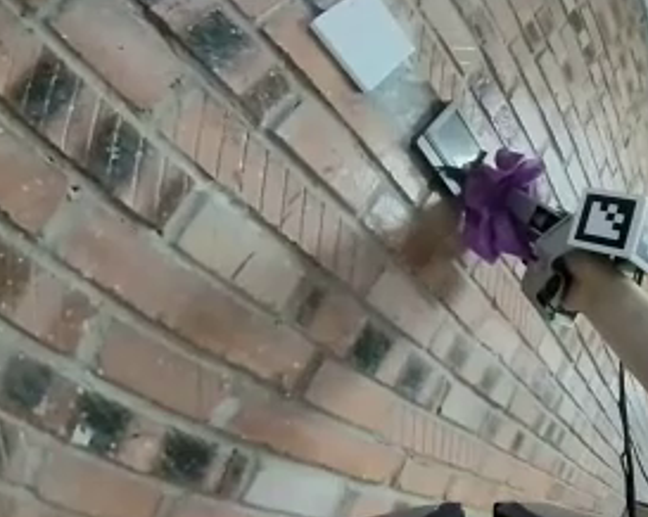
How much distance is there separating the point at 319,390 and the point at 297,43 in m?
0.343

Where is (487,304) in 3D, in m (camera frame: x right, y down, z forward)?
(0.233, 0.065, 0.477)

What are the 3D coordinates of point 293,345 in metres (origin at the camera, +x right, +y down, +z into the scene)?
(-0.032, 0.083, 0.357)

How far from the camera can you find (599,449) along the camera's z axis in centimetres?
77.2

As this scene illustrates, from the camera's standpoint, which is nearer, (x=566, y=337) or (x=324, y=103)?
(x=324, y=103)

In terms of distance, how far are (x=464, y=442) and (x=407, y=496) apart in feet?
0.405

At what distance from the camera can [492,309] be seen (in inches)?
19.02

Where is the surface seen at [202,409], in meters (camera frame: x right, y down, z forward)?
(-0.115, 0.131, 0.322)

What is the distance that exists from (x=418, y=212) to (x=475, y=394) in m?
0.293

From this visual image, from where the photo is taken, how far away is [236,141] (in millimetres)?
327

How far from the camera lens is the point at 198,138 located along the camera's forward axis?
31.4 cm

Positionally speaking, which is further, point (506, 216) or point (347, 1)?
point (506, 216)

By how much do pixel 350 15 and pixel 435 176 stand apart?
201 millimetres

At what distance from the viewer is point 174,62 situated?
0.983 ft

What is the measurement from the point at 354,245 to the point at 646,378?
32.6cm

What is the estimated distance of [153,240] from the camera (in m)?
0.304

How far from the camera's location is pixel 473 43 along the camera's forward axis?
1.414 feet

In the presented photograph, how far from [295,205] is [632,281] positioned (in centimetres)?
34.0

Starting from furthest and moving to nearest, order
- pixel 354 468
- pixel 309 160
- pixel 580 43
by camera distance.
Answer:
1. pixel 580 43
2. pixel 354 468
3. pixel 309 160

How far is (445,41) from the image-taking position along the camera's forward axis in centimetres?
41.2

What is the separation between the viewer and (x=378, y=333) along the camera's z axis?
0.398 metres

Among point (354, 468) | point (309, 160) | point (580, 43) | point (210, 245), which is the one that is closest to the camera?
point (210, 245)

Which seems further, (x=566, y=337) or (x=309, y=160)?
(x=566, y=337)
